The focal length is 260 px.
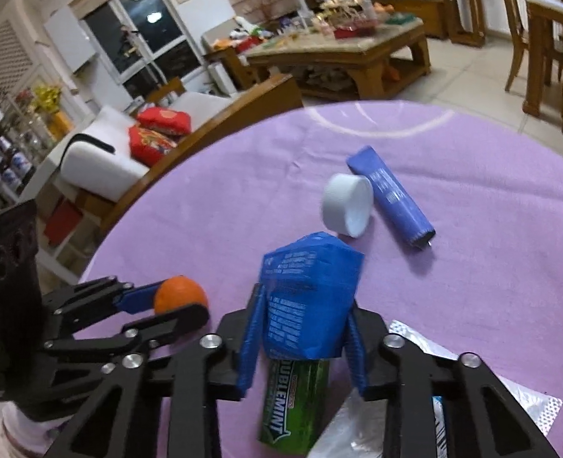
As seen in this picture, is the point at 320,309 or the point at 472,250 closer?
the point at 320,309

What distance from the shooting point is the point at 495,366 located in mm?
84

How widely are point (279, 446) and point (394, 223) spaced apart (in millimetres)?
140

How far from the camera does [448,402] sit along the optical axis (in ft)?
0.190

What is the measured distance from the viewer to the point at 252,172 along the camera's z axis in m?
0.249

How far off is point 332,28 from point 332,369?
1.957 m

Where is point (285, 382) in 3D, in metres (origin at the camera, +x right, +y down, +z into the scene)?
(0.001, 0.070, 0.105)

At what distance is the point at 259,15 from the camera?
2787mm

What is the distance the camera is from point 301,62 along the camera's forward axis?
5.188 feet

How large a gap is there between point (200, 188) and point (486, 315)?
0.271 metres

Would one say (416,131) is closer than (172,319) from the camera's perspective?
No

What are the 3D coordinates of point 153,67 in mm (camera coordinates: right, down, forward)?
(-1640, -2010, 2552)

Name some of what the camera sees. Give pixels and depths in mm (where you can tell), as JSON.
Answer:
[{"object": "green Doublemint gum pack", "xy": [294, 403], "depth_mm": 98}, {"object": "clear-white plastic wrapper", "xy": [364, 446]}, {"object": "blue tissue pack", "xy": [309, 285], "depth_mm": 100}, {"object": "white cap", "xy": [348, 205], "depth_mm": 144}, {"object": "blue tube", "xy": [389, 197], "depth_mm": 158}]

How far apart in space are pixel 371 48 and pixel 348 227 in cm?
145.3

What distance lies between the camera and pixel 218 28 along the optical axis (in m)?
2.590

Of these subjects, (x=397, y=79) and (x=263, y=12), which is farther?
(x=263, y=12)

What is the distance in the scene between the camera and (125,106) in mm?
2570

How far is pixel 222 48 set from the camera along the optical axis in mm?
2377
